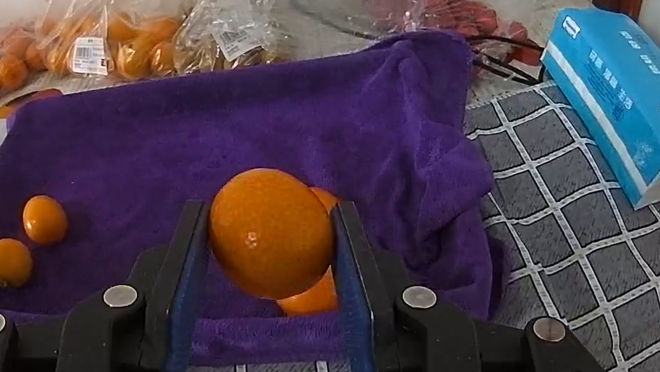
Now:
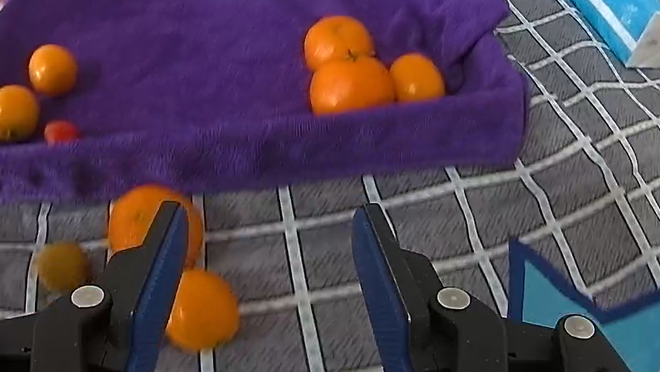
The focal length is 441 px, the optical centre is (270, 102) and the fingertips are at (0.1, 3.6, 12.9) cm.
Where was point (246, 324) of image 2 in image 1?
out of view
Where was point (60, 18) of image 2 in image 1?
[61, 151]
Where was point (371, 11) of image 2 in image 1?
[360, 154]
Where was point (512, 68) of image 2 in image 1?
[489, 247]
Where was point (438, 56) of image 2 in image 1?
[416, 224]
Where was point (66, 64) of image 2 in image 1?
[56, 217]
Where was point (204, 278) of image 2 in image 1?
out of view
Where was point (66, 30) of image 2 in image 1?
[66, 164]
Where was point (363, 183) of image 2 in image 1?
[316, 368]
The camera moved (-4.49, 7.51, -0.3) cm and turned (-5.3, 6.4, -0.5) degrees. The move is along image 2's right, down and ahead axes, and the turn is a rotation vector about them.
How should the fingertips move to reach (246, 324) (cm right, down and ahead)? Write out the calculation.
In image 1: out of view, so can't triangulate
Depth by eye ≈ 16.1 cm
Right of the camera ≈ -1.0 cm
Down from the camera ≈ 8.9 cm
Offset = (right, down, depth) − fingertips = (-1.0, 8.9, 16.1) − (0.1, 3.6, 12.9) = (-1.1, 5.3, 3.2) cm
Would closing now pinch that exact spot? no
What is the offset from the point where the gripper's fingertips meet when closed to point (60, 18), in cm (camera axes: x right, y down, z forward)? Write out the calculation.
In image 1: (61, 151)
Lens distortion: too large to triangulate
Depth by eye ≈ 31.3 cm
Right of the camera ≈ -16.4 cm
Down from the camera ≈ -6.5 cm
Offset = (right, down, depth) − fingertips = (-16.4, -6.5, 31.3) − (0.1, 3.6, 12.9) = (-16.5, -10.1, 18.4) cm
Would closing now pinch that exact spot? no
